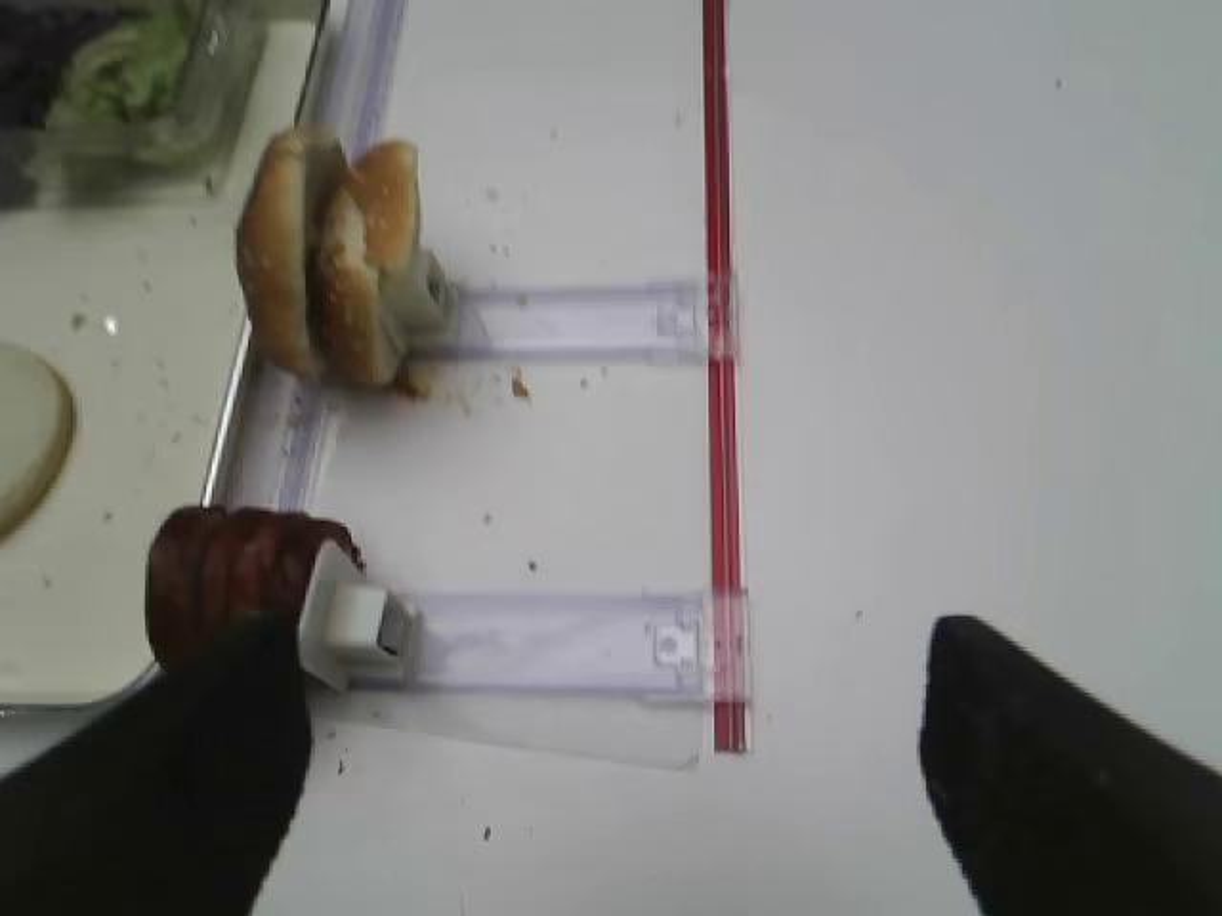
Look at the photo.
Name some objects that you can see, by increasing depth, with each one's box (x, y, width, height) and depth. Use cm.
- round white food slice: [0, 342, 74, 196]; 36.4 cm
- white tray: [0, 21, 315, 685]; 40.0 cm
- clear plastic container: [0, 0, 265, 202]; 42.3 cm
- green lettuce: [48, 0, 151, 128]; 43.5 cm

